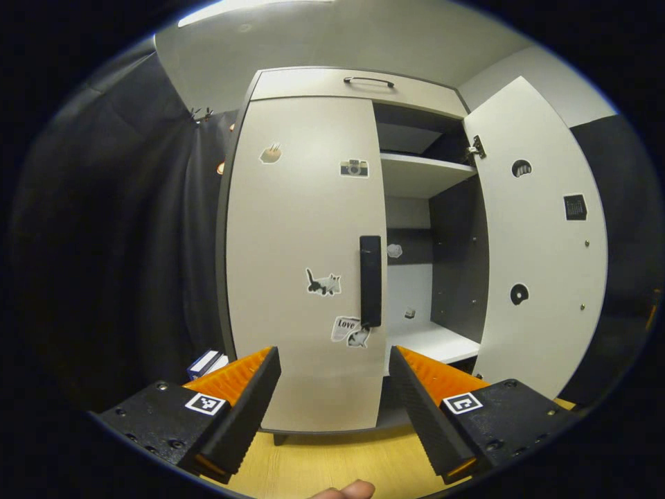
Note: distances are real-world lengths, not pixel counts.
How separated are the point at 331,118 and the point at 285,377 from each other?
0.509m

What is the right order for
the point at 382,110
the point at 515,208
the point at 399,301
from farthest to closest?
the point at 399,301 > the point at 382,110 > the point at 515,208

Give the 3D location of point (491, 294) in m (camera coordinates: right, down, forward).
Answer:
(0.313, 0.100, 0.346)

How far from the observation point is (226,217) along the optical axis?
30.2 cm

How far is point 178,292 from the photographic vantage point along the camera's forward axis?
0.648 meters

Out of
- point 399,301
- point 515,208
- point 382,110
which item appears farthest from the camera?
point 399,301

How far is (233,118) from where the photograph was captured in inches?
29.78

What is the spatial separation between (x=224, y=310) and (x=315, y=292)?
0.141 metres

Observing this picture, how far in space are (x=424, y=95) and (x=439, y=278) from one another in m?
0.553

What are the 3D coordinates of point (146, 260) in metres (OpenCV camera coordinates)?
(-0.561, 0.034, 0.492)

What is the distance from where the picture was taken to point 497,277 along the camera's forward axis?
333mm

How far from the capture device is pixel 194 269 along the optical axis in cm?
70.5

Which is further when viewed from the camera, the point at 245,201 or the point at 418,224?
the point at 418,224

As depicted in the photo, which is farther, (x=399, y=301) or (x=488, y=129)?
(x=399, y=301)

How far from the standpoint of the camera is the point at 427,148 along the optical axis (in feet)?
1.802

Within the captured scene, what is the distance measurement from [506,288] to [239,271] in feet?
1.481

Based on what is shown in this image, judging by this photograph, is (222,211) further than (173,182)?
No

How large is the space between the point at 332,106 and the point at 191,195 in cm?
66.7

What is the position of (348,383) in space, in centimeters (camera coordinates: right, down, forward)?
(2.6, 25.6, 30.9)

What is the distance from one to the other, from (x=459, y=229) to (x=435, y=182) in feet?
0.463

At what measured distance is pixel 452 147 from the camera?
0.435 metres

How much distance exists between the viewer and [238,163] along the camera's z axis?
1.017 feet

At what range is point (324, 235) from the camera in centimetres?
31.5
